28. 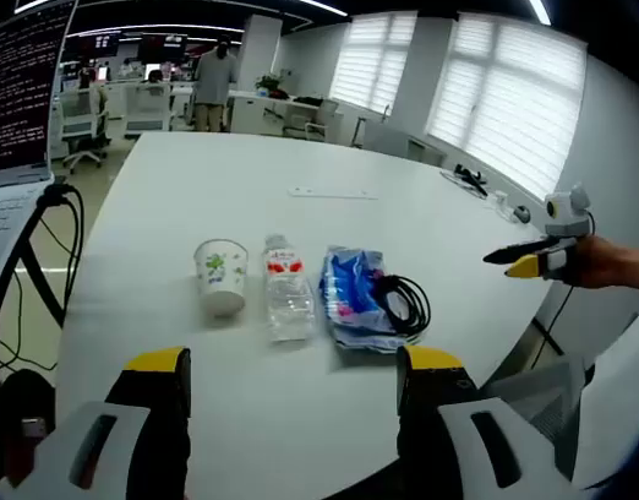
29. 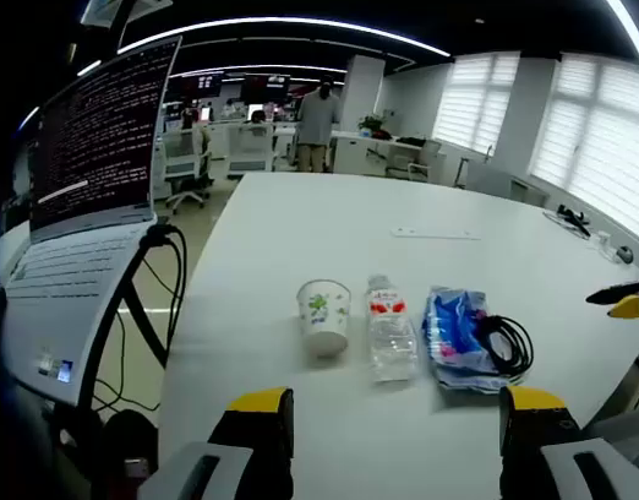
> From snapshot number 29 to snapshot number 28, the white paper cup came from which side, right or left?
right
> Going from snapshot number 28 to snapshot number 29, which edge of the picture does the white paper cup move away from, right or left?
left
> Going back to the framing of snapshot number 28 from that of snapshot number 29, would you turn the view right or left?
right
